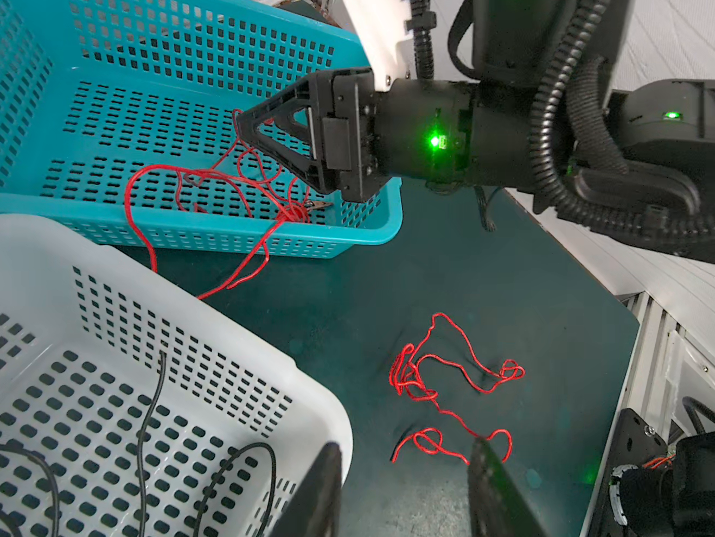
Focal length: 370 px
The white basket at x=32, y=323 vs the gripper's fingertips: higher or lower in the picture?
Higher

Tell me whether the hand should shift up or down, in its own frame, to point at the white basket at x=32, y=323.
Down

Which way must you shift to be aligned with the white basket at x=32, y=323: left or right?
Left

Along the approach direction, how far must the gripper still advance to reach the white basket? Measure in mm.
145 mm

